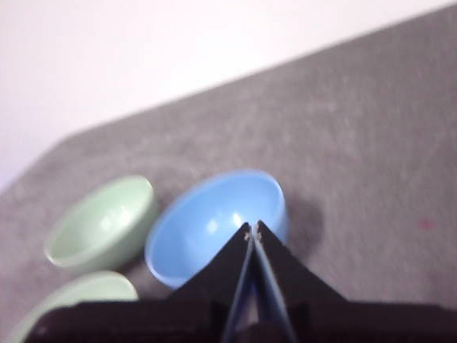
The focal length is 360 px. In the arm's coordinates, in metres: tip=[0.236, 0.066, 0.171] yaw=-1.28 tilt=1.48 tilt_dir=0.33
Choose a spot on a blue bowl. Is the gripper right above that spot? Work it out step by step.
Blue bowl: pixel (206, 223)
Where the gripper would land: below the image
Gap right in the image ≈ -0.098 m
Gap up in the image ≈ 0.205 m
Image right, in the arm's axes = (cos(yaw), sin(yaw)) = (cos(-1.28), sin(-1.28)) = (0.287, -0.958)
Image up, in the arm's axes = (-sin(yaw), cos(yaw)) = (0.958, 0.287)
Move = gap right × image right + gap up × image up = -0.098 × (0.287, -0.958) + 0.205 × (0.958, 0.287) = (0.168, 0.153) m
Goal = tip + move = (0.236, 0.066) + (0.168, 0.153) = (0.404, 0.219) m
Length of the move = √(0.168² + 0.153²) = 0.227 m
Lined up (within 0.02 m)? 0.227 ≥ 0.02, so no
